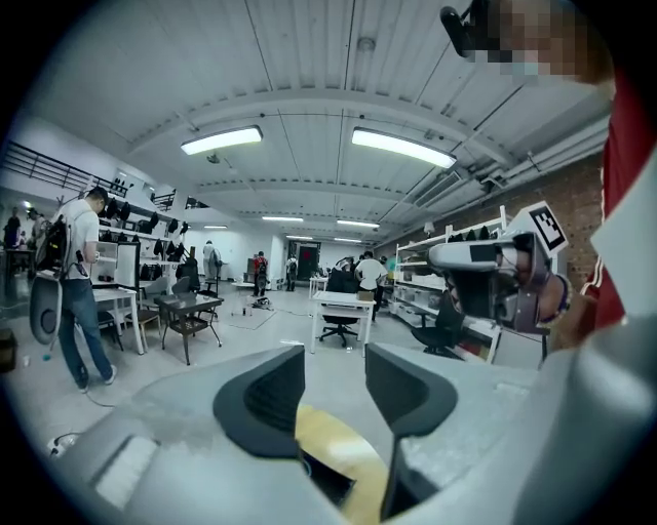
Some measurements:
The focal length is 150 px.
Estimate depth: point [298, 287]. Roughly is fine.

About 5.24 m from the camera.

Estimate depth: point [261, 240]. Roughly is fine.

About 4.39 m from the camera.

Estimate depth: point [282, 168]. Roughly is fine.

About 2.44 m from the camera.

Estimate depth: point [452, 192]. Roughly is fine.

About 2.06 m from the camera.

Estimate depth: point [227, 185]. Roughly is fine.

About 2.81 m from the camera.

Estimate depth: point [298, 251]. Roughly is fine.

About 4.62 m from the camera.

